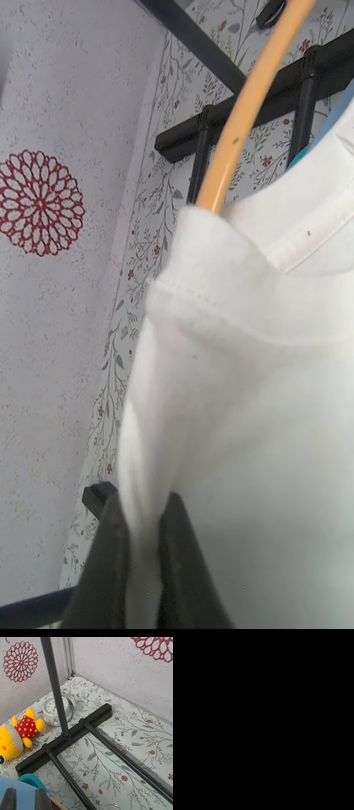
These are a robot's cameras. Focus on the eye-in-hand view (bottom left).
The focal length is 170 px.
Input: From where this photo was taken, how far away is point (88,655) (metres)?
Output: 0.768 m from the camera.
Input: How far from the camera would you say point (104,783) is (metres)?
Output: 0.533 m or so.
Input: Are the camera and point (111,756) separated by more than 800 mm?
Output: No
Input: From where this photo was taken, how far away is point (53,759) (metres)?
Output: Point (53,759) sits about 0.536 m away.
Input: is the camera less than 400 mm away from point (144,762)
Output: No
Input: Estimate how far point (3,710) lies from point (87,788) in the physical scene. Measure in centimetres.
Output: Roughly 47.7 cm.
